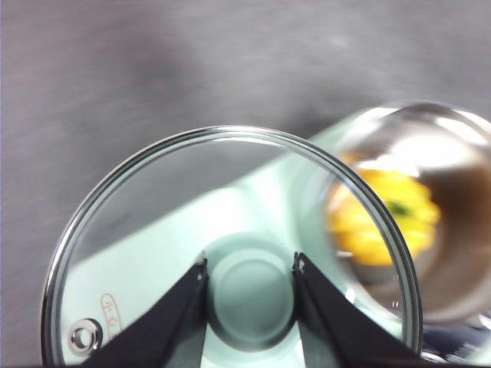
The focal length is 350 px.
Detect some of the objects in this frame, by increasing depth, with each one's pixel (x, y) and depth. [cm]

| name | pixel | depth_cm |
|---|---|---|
| metal bowl | [446, 149] | 27.4 |
| yellow flower | [408, 200] | 28.2 |

